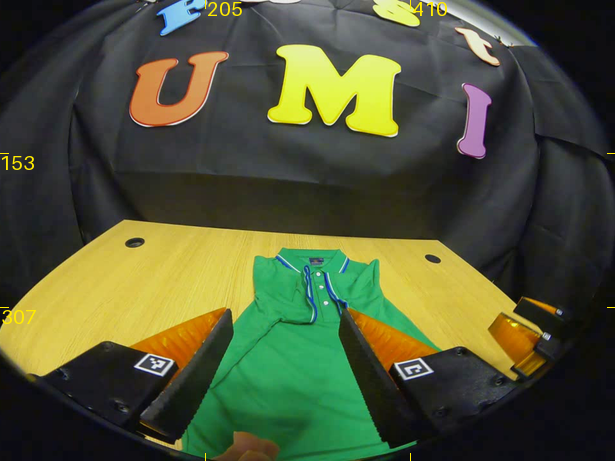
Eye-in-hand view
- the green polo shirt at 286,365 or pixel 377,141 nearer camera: green polo shirt at 286,365
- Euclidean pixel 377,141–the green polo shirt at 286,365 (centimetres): 58.8
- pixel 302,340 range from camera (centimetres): 25.8
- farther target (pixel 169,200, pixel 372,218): pixel 372,218
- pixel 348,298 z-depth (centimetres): 37.8
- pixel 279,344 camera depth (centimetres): 24.4
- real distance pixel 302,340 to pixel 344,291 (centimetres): 16.9
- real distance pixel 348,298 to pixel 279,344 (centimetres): 18.1
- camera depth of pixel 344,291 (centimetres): 39.9
